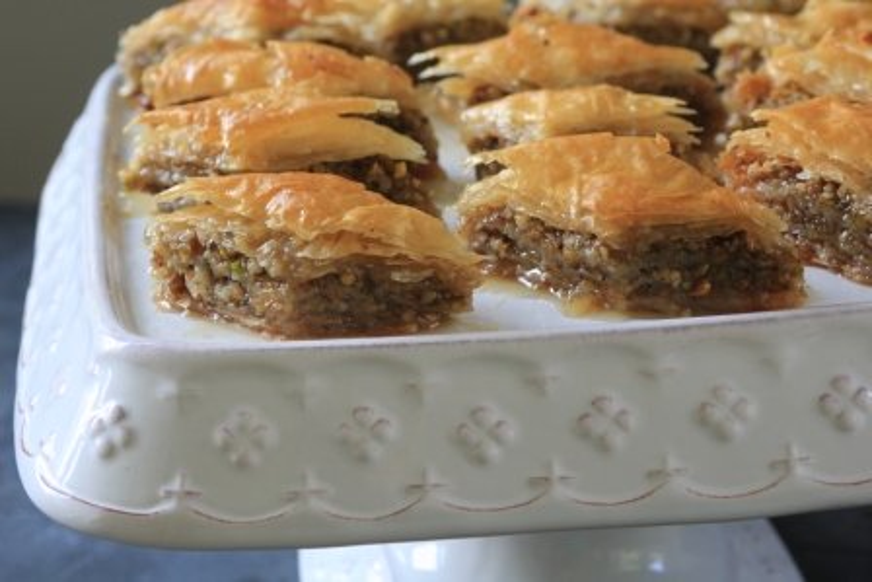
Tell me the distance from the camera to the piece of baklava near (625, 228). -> Estimated at 0.354 metres.
